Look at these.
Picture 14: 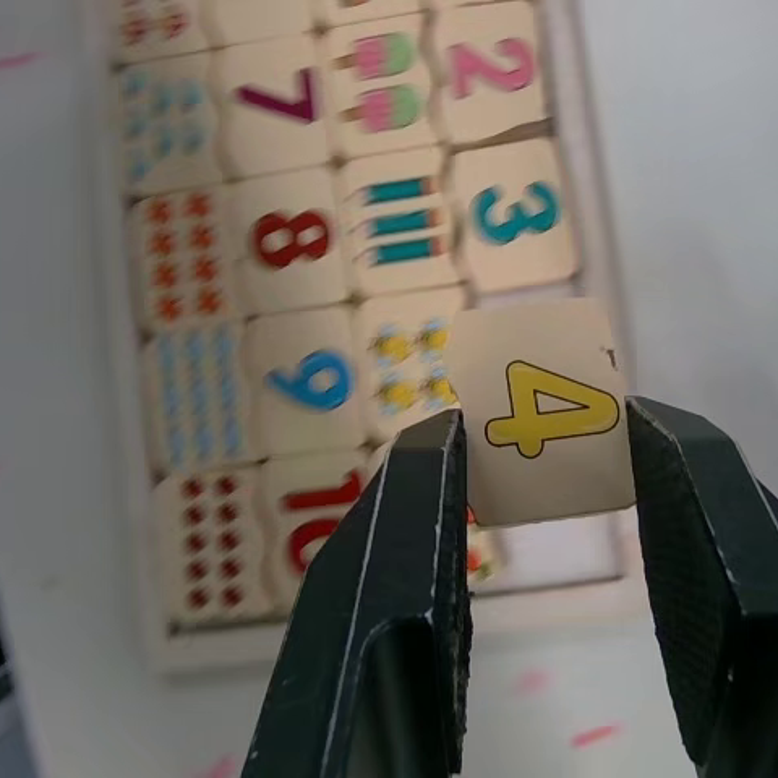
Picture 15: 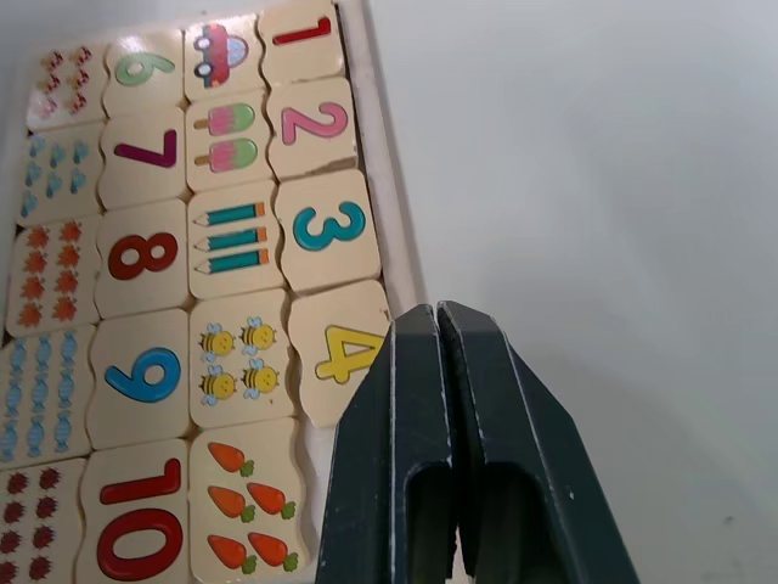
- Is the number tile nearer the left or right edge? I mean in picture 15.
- Left
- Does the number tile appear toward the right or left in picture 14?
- Right
